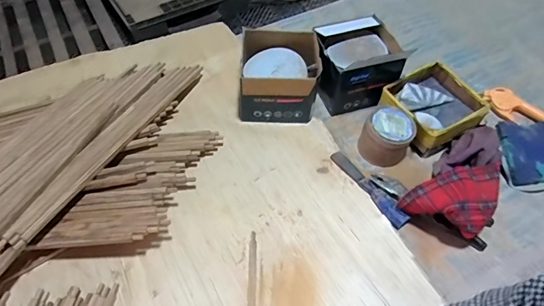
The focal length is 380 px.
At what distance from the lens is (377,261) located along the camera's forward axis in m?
0.564

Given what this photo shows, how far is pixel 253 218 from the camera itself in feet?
1.977

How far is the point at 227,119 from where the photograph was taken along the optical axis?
27.92 inches

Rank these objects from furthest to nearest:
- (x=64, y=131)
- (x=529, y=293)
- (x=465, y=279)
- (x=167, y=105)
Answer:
(x=167, y=105) > (x=64, y=131) > (x=465, y=279) > (x=529, y=293)

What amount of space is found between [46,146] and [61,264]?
185mm

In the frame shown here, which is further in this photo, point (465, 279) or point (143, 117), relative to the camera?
point (143, 117)

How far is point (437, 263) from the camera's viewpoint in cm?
56.0

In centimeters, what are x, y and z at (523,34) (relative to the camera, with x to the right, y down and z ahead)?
(55.1, -26.0, 83.3)

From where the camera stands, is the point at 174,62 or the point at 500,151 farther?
the point at 174,62

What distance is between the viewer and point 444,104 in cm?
70.1

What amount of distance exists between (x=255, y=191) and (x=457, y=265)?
32.2 centimetres

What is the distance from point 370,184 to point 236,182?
0.224 m

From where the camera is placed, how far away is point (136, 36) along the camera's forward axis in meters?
1.766

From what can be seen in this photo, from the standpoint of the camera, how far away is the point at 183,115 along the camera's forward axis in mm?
728

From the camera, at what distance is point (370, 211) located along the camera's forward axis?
0.611m

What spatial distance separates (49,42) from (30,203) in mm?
1449

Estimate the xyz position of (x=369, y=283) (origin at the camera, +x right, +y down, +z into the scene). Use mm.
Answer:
(140, 187, 544)

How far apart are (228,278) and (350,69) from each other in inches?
15.20

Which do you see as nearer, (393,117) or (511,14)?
(393,117)

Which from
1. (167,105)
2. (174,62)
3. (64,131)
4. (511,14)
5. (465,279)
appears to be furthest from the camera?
(511,14)

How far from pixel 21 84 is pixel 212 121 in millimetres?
392

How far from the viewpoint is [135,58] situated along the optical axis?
798 millimetres

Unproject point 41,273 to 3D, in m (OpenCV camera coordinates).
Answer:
(-0.334, 0.174, 0.551)
